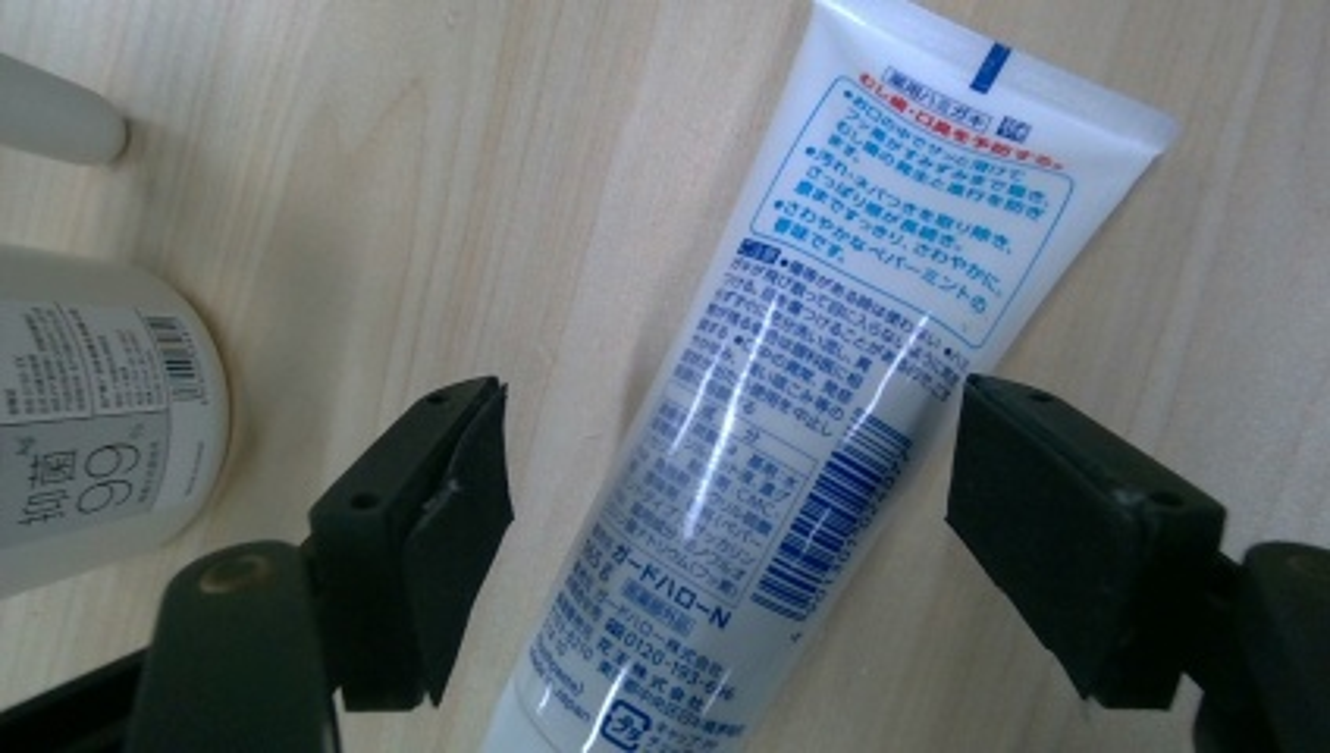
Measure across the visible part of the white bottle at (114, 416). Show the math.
Real span ≈ 6.2 cm
Edge pixels: (114, 265), (114, 560)
Span in pixels = 560 − 265 = 295 px
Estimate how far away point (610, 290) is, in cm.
13.9
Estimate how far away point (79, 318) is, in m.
0.125
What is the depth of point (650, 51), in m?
0.136
